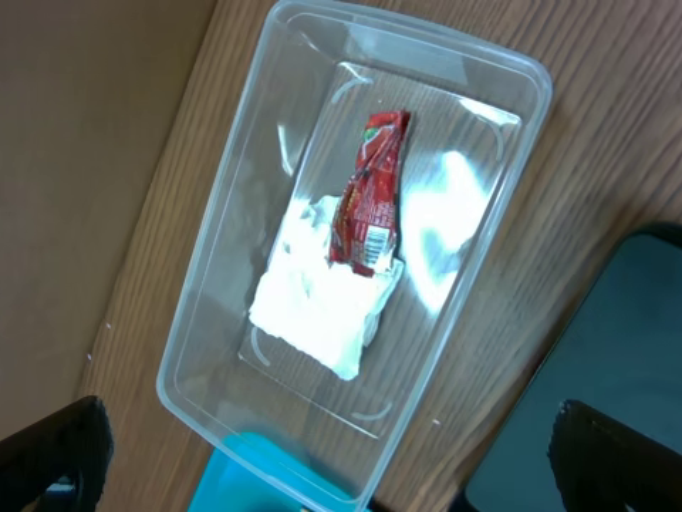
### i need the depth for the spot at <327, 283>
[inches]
15.5 inches.

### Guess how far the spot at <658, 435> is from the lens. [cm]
32.7 centimetres.

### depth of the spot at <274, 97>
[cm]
33.2 centimetres.

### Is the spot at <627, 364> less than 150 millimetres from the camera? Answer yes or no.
No.

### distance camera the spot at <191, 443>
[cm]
48.0 centimetres.

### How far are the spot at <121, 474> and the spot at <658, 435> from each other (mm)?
530 millimetres.

